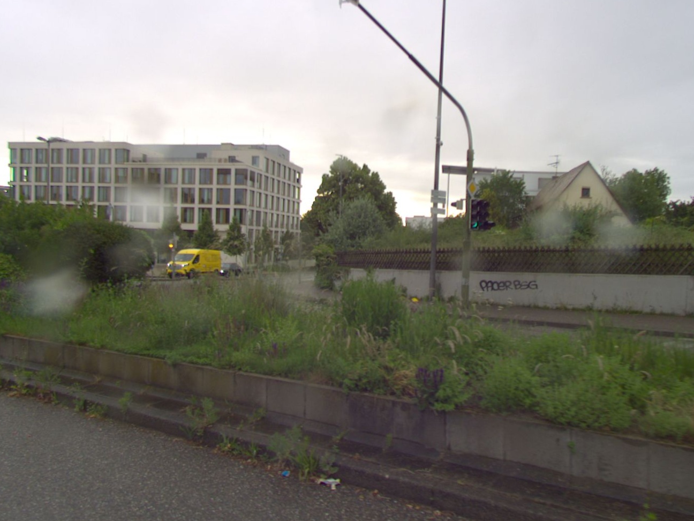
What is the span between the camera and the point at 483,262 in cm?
1654

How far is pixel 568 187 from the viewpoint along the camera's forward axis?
48177 mm

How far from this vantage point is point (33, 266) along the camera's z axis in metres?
10.7

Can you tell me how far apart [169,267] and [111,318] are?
38.8 inches

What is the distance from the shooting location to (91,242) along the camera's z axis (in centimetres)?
970

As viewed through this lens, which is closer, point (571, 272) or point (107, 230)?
point (107, 230)

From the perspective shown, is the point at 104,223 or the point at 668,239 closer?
the point at 104,223

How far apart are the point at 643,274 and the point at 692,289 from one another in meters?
1.11

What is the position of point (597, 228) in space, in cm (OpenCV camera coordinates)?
(819, -102, 1730)

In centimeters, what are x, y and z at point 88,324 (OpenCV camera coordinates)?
(-339, 80, 708)

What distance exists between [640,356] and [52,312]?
12859mm

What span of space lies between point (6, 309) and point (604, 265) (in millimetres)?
13240

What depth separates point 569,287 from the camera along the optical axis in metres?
14.6

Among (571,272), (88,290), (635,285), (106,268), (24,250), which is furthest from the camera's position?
(571,272)

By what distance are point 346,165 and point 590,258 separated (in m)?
37.7

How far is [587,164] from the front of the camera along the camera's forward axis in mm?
47804

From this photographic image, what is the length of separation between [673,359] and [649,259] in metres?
2.49

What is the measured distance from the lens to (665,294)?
12930mm

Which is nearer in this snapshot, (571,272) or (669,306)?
(669,306)

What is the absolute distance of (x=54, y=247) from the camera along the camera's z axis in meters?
9.64

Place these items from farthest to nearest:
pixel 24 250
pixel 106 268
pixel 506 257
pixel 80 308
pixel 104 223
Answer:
pixel 506 257
pixel 104 223
pixel 24 250
pixel 106 268
pixel 80 308

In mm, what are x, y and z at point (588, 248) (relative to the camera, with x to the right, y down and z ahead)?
(6499, -318, 14265)

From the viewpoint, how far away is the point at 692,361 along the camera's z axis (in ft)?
40.8
